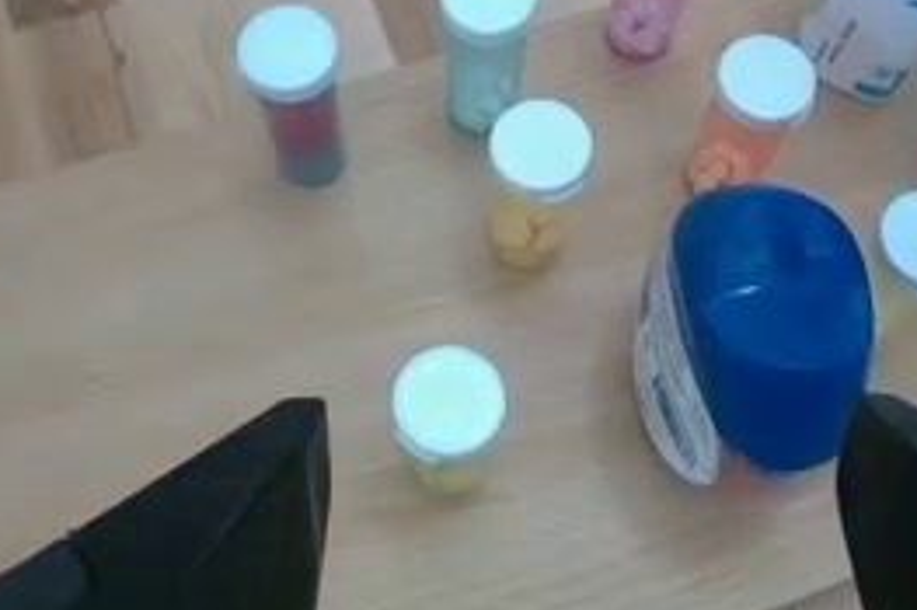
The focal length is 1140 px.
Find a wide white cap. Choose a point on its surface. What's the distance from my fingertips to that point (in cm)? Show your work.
Where the fingertips would meet: pixel (594, 445), depth ≈ 10.9 cm
Wide white cap: pixel (287, 40), depth ≈ 30.3 cm
Ahead = object depth - fingertip depth = 30.3 - 10.9 = 19.4 cm
Right of the fingertips ≈ -6.3 cm
Down from the fingertips ≈ -7.5 cm
Distance = sqrt(ahead^2 + right^2 + down^2) = sqrt(19.4^2 + (-6.3)^2 + (-7.5)^2) = 21.7 cm
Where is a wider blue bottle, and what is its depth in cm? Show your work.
Location: (754, 332)
Edge pixels: (754, 186), (754, 468)
Apparent size = 468 - 186 = 282 px
True size ≈ 6.4 cm
Depth = focal length * true size / apparent size = 1140 * 6.4 / 282 = 25.9 cm
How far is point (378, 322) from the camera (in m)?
0.338
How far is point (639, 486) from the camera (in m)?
0.321
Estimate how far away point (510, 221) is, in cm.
32.3
